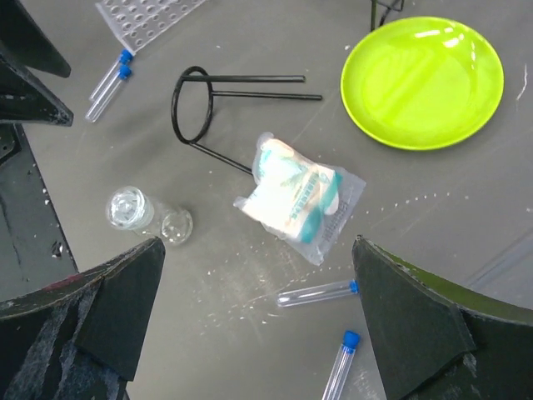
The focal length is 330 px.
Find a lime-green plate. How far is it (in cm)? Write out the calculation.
Location: (422, 78)
Opposite edges: (341, 83), (503, 83)
Apparent span = 503 - 341 = 162 px
Actual span ≈ 15.2 cm
Distance = focal length × actual span / apparent span = 330 × 15.2 / 162 = 31.0 cm
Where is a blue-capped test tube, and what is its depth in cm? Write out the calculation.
Location: (117, 81)
Opposite edges: (87, 120), (128, 66)
Apparent span = √((128 - 87)² + (120 - 66)²) = 68 px
Actual span ≈ 8.9 cm
Distance = focal length × actual span / apparent span = 330 × 8.9 / 68 = 43.2 cm
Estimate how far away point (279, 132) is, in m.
0.364
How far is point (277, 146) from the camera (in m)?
0.317
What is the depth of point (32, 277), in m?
0.381
